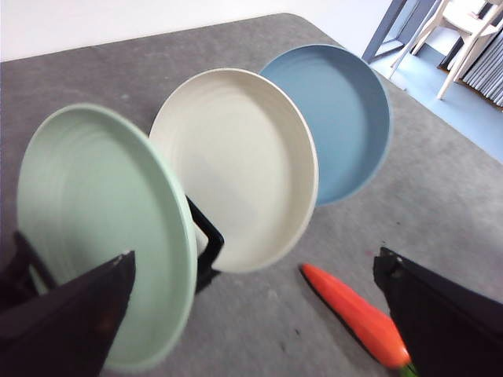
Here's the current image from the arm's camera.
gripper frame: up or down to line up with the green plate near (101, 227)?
Down.
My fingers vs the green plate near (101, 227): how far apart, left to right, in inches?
Left by 5.2 inches.
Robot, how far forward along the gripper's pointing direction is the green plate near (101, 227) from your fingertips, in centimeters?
15.9 centimeters.
